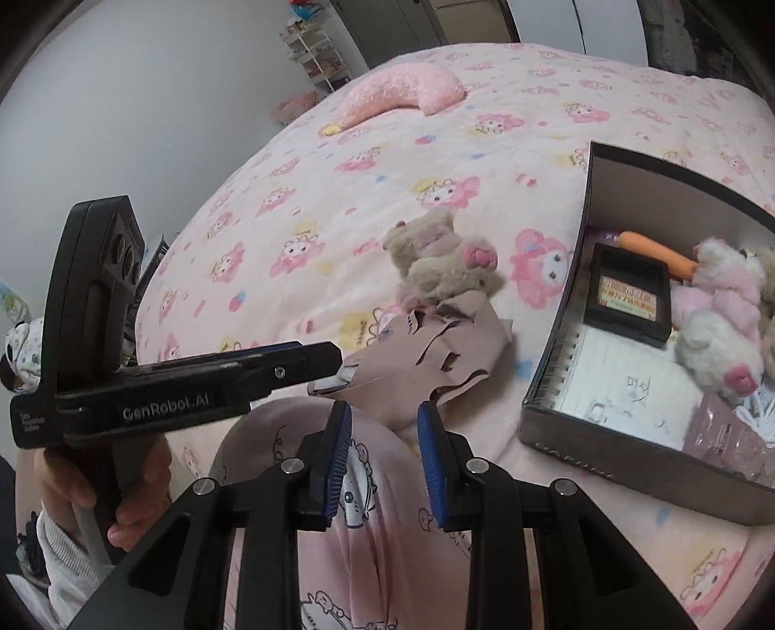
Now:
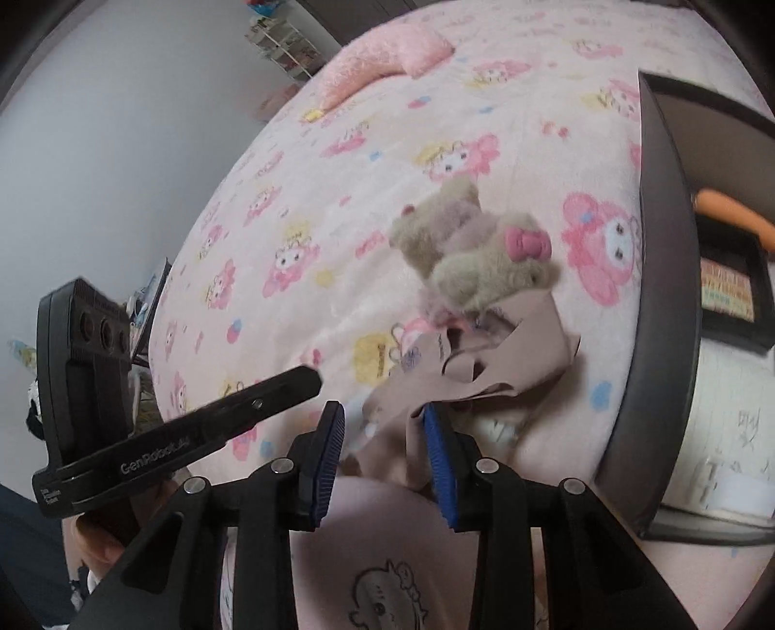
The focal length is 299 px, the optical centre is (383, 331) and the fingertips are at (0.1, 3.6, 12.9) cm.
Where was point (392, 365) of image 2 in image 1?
[370, 337]
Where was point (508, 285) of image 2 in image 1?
[461, 282]
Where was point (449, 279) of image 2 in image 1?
[420, 273]
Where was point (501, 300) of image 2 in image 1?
[456, 295]
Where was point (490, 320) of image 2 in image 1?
[448, 310]
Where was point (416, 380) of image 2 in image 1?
[389, 351]
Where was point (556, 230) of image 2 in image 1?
[507, 254]
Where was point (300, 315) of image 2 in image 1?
[300, 294]
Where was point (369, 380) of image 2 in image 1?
[350, 346]
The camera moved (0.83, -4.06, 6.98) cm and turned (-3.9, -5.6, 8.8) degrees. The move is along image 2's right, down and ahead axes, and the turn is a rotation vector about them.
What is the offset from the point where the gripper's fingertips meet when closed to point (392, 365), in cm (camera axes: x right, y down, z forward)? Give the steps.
Match in image 1: (370, 337)
Lens distortion: small
Corrected for the turn = (370, 337) rotated by (3.9, 5.6, -8.8) degrees = (399, 316)
Shift in y = 316 − 365 = -49 px
Pixels from centre = 316 − 331 = -15 px
Depth = (focal length × move down − pixels from centre × move ahead) / shift = (299 × (-4.06) − (-15) × 6.98) / (-49) = (-1213.94 − (-104.7)) / (-49) = -1109.24 / (-49) = 22.6 cm
Right of the camera = (x − centre x) × depth / focal length = (392 − 383) × 22.6 / 299 = 0.7 cm
Down from the camera = (y − centre y) × depth / focal length = (365 − 331) × 22.6 / 299 = 2.6 cm
From the fingertips = (right, down, depth) − fingertips = (0.7, 2.6, 22.6) − (0.1, 3.6, 12.9) = (0.6, -1.0, 9.7) cm
If I closed now, would that point be between the fingertips? no
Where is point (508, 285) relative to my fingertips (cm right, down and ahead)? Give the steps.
Match in image 1: (461, 282)
Lens distortion: small
Corrected for the turn = (461, 282) rotated by (3.9, 5.6, -8.8) degrees = (484, 245)
Shift in y = 245 − 285 = -40 px
Pixels from centre = 245 − 331 = -86 px
Depth = (focal length × move down − pixels from centre × move ahead) / shift = (299 × (-4.06) − (-86) × 6.98) / (-40) = (-1213.94 − (-600.28)) / (-40) = -613.66 / (-40) = 15.3 cm
Right of the camera ≈ 6.8 cm
Down from the camera ≈ -2.5 cm
From the fingertips = (right, down, depth) − fingertips = (6.8, -2.5, 15.3) − (0.1, 3.6, 12.9) = (6.7, -6.1, 2.4) cm
If I closed now, would that point be between the fingertips? no
